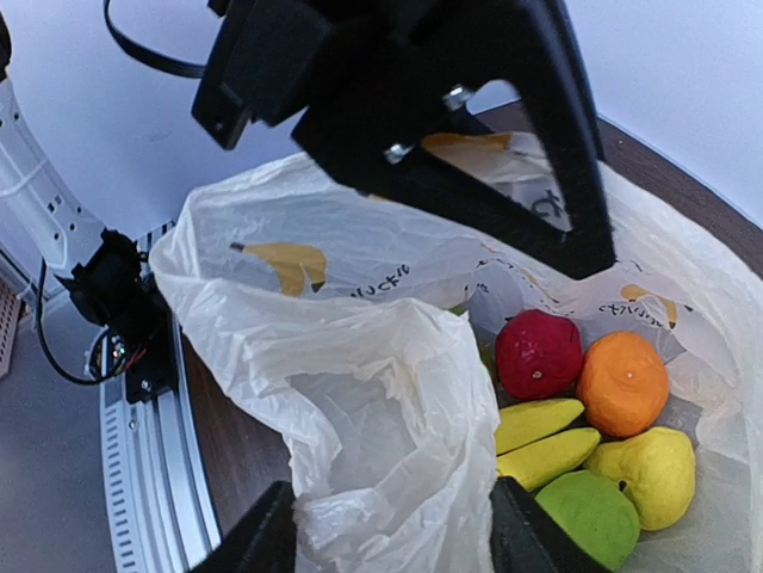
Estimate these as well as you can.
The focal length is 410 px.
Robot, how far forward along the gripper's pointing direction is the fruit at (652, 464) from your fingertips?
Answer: Something like 81mm.
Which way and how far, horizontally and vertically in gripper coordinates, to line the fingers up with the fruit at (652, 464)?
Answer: Shift 172mm right and 105mm down.
